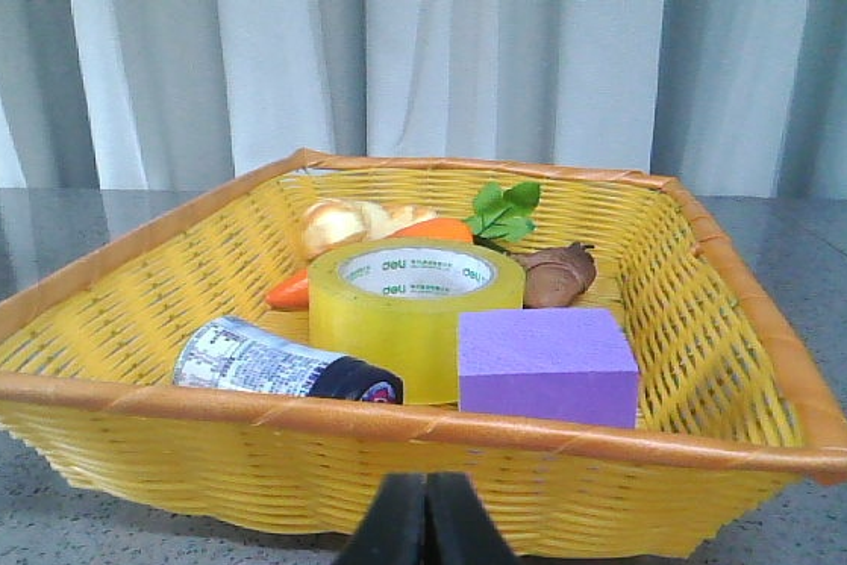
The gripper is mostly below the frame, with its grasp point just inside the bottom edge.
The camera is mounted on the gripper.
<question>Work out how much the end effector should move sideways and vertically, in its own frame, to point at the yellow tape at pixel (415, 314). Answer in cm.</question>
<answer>left: 0.8 cm, down: 3.1 cm</answer>
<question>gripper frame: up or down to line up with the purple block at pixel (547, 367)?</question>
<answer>down</answer>
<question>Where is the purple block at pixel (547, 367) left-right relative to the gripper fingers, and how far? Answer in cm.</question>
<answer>right: 3.9 cm</answer>
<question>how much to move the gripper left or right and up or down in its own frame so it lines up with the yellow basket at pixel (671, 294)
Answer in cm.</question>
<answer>right: 12.8 cm, down: 4.4 cm</answer>
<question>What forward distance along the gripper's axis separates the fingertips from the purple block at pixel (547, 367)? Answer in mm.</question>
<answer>roughly 141 mm</answer>
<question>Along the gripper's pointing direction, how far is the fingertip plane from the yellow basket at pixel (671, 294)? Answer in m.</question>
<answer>roughly 0.289 m</answer>
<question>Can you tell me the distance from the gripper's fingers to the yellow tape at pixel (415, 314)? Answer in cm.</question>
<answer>roughly 21.7 cm</answer>
